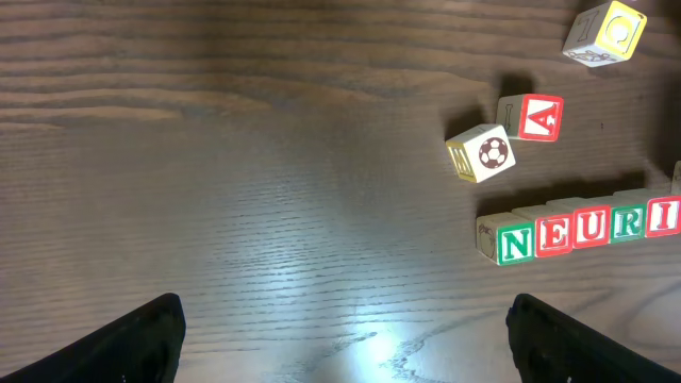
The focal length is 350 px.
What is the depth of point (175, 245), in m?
0.246
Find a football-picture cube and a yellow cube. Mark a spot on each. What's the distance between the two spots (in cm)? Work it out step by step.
Football-picture cube: pixel (481, 152), depth ≈ 23.0 cm
Yellow cube: pixel (607, 30), depth ≈ 22.7 cm
Offset in the image plane ≈ 11.6 cm
Depth offset = 23.0 − 22.7 = 0.3 cm
Total distance = √(offset in the image plane² + depth offset²) = √(11.6² + 0.3²) = 11.6 cm
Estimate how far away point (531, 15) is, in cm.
24.9
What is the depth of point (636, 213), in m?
0.250
